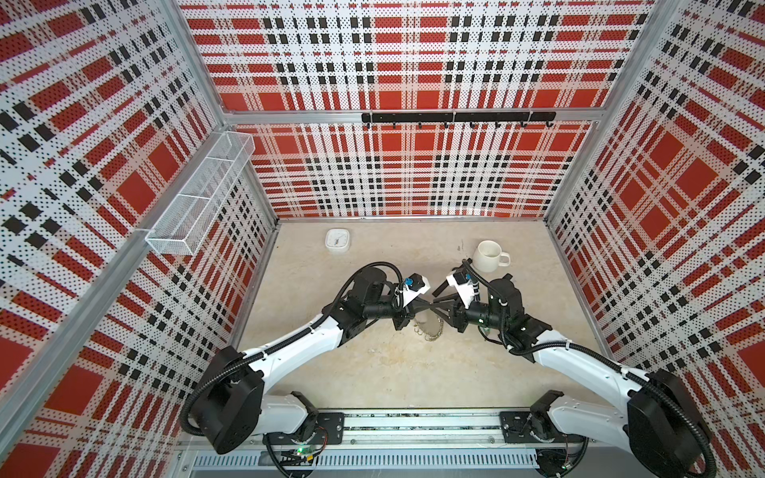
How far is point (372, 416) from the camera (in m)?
0.78
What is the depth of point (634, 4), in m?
0.73
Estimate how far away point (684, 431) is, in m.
0.42
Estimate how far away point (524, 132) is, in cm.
99.6
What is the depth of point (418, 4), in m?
0.72
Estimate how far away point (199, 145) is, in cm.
83.8
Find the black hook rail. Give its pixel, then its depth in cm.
(447, 118), 92.2 cm
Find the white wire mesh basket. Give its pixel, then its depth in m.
(177, 232), 0.690 m
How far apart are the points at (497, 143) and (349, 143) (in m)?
0.52
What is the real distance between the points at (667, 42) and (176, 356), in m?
1.47
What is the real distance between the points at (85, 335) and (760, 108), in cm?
127.8
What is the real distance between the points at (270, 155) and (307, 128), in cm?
19.0
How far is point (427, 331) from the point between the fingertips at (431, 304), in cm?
16.8
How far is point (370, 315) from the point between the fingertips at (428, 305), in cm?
17.4
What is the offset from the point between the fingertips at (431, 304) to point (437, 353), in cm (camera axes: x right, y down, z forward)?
2.8, 16.8, 10.2
